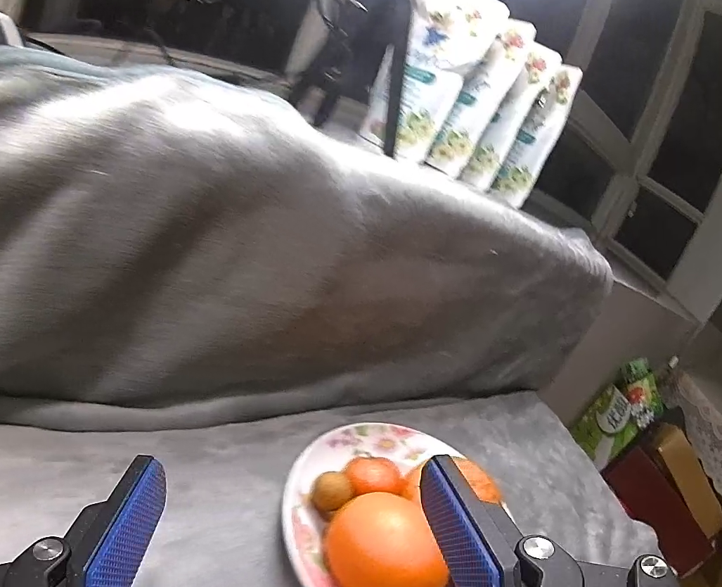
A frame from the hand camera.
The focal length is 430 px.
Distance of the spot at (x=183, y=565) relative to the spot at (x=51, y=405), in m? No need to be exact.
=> roughly 0.14 metres
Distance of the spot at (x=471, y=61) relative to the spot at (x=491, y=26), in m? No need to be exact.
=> roughly 0.05 metres
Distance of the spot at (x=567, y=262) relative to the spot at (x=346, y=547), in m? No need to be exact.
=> roughly 0.35 metres
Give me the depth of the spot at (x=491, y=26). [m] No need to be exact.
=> roughly 0.40 metres
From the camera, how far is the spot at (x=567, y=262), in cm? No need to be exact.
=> roughly 41 centimetres
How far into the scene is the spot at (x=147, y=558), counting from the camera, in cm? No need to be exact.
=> roughly 18 centimetres
